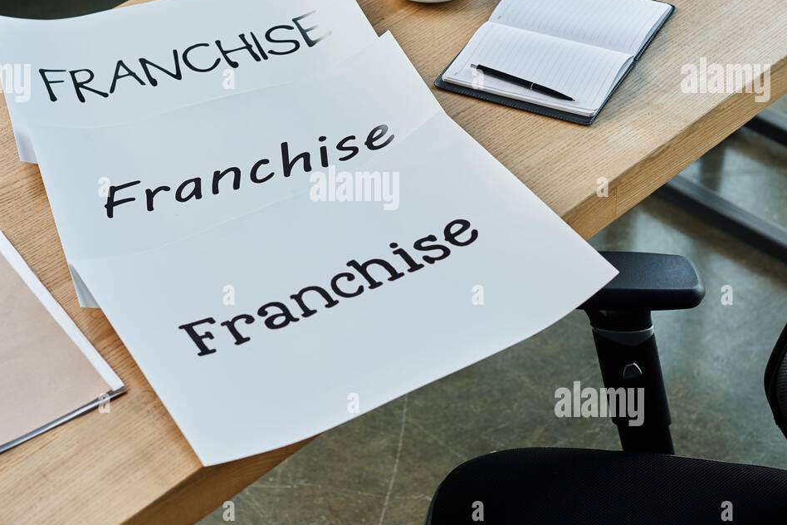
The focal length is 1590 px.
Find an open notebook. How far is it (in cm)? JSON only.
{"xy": [556, 48], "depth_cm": 193.4}
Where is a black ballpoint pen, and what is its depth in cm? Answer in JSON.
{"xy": [522, 81], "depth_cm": 190.9}
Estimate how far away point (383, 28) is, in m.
2.031
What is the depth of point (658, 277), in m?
1.837
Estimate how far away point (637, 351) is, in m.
1.910
